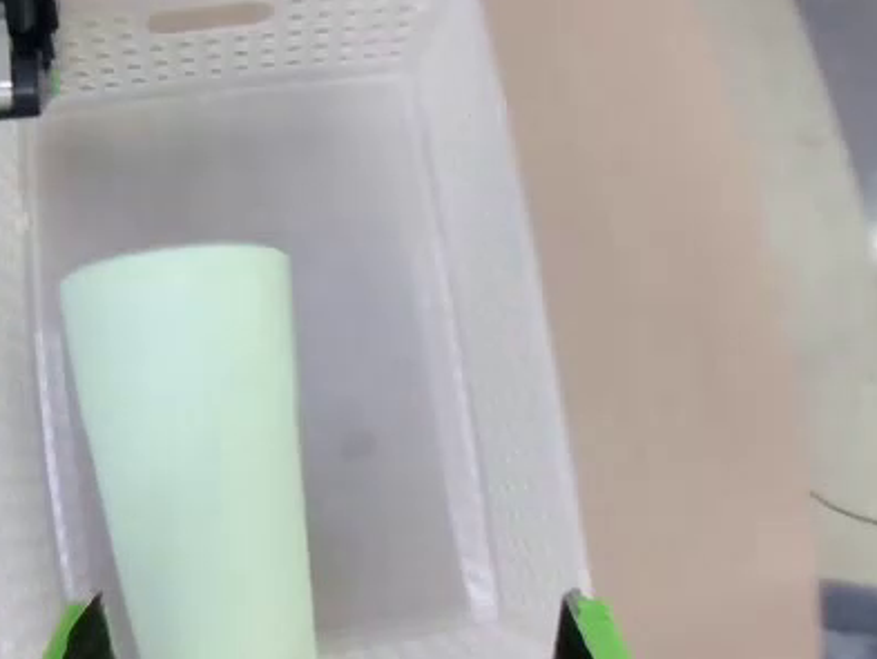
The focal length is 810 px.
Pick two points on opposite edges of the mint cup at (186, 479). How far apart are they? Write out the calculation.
Actual size ≈ 6.6 cm
Edges: (98, 488), (300, 469)
Size in pixels = √((300 − 98)² + (488 − 469)²) = 203 px
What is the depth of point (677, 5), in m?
0.414
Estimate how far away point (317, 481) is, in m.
0.348
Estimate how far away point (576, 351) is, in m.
0.372
